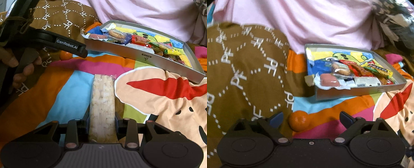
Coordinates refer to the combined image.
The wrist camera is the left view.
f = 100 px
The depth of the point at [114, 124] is 10.9 centimetres.
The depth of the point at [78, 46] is 14.9 centimetres.
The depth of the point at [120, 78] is 21.7 centimetres.
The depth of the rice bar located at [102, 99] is 13.4 centimetres.
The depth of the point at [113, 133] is 10.1 centimetres.
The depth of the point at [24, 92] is 16.1 centimetres.
